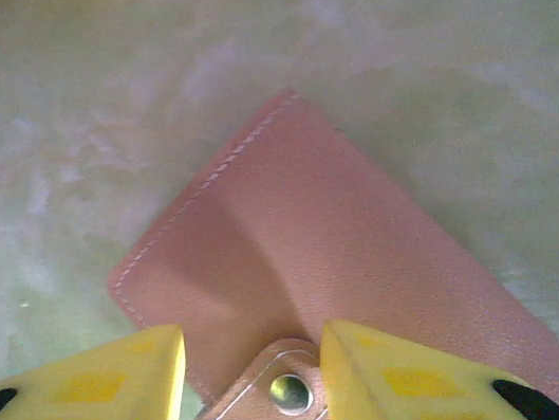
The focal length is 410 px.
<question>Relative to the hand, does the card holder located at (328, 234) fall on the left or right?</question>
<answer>right</answer>
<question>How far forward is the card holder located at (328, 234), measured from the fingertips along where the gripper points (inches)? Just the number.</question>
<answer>0.5</answer>
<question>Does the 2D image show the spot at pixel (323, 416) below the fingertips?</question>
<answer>Yes</answer>
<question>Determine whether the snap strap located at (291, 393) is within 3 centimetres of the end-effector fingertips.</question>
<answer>Yes</answer>
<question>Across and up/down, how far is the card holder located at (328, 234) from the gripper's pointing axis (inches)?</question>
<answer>right by 0.7; up by 0.8</answer>
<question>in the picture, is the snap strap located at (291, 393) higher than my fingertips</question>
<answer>No</answer>
